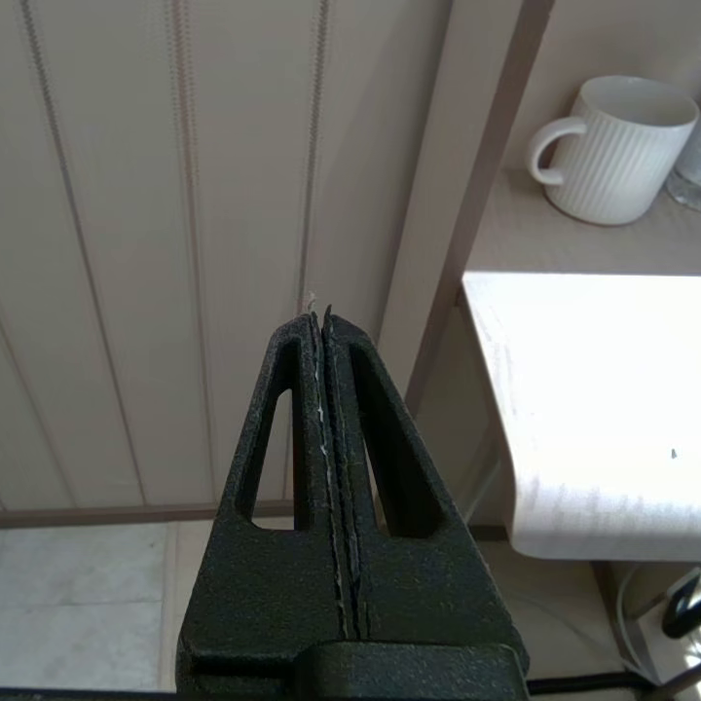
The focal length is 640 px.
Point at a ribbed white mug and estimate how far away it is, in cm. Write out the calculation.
Pixel: (627, 128)
Endpoints: (567, 214), (644, 79)
Apparent span = sqrt((644 - 567)^2 + (214 - 79)^2) = 155 px
Physical span ≈ 13.0 cm
Distance = focal length * physical span / apparent span = 640 * 13.0 / 155 = 53.7 cm
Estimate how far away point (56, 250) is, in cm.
73.4
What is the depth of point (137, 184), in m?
0.67
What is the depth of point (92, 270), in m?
0.76
